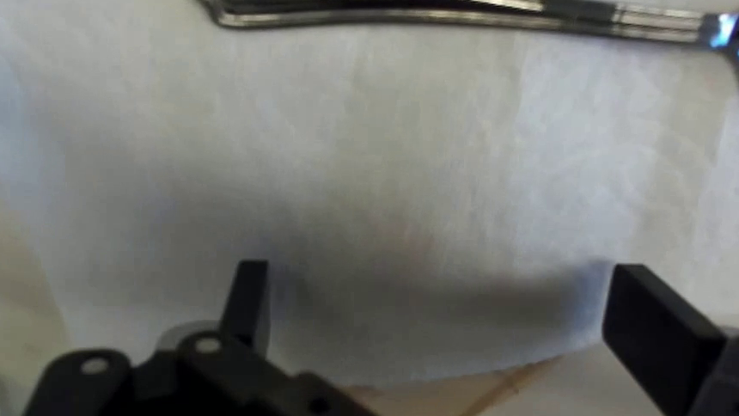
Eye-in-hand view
Please tell me whether point (494, 32) or point (285, 403) is farther from the camera.
point (494, 32)

At which pixel can you see the napkin, and how far away, in centimetres?
(356, 139), 14.7cm

Find the difference in distance from the camera, point (733, 240) versus point (176, 114).
~2.8cm

